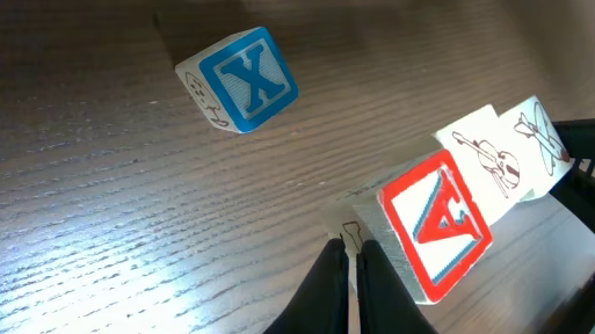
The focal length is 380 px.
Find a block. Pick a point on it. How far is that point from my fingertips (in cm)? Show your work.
Where the fingertips would meet: at (350, 259), depth ≈ 9.5 cm
Block: at (237, 78), depth ≈ 13.4 cm
Forward = object depth − fingertip depth = 13.4 − 9.5 = 3.9 cm
Right of the fingertips ≈ -4.1 cm
Down from the fingertips ≈ -5.1 cm
Straight-line distance = √(forward² + right² + down²) = √(3.9² + (-4.1)² + (-5.1)²) = 7.6 cm
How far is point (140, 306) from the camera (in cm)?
14.7
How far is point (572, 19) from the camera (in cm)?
37.9
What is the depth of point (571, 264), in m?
0.43
